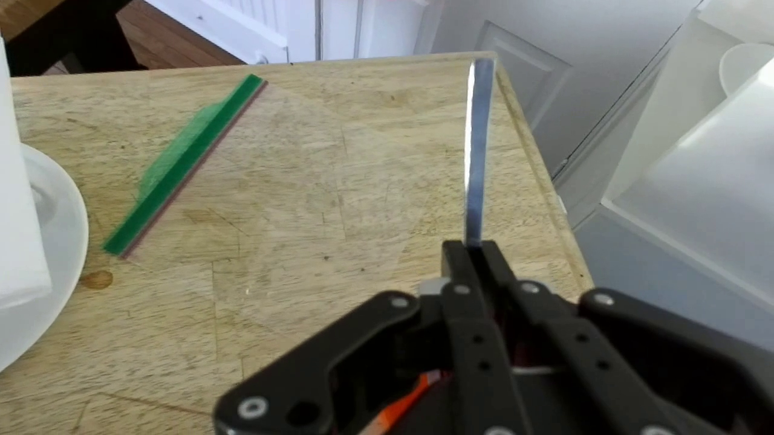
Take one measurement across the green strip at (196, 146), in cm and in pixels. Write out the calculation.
True span ≈ 16.6 cm
Edge pixels: (111, 252), (254, 75)
Span in the image = √((254 − 111)² + (252 − 75)²) = 228 px
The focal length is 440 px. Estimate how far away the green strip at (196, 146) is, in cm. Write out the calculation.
Distance from the camera = focal length × true span / span in the image = 440 × 16.6 / 228 = 32.0 cm
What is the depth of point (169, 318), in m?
0.259
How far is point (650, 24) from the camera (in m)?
0.818
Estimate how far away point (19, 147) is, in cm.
18.8
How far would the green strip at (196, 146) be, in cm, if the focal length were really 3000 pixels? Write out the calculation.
Distance from the camera = focal length × true span / span in the image = 3000 × 16.6 / 228 = 218.4 cm
